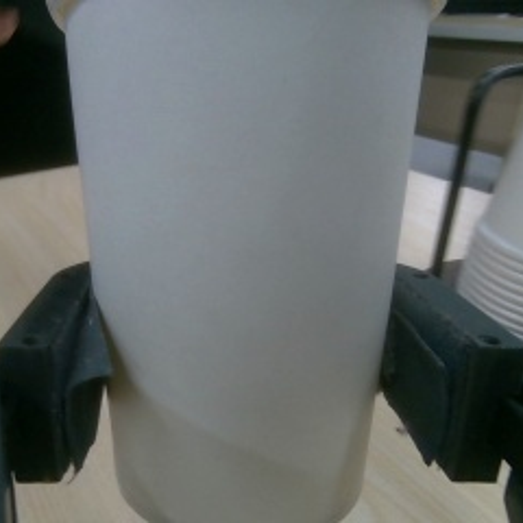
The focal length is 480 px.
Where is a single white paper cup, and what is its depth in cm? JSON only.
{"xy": [247, 240], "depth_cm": 6.3}
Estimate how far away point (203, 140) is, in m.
0.059
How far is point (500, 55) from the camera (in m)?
1.542
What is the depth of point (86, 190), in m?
0.074
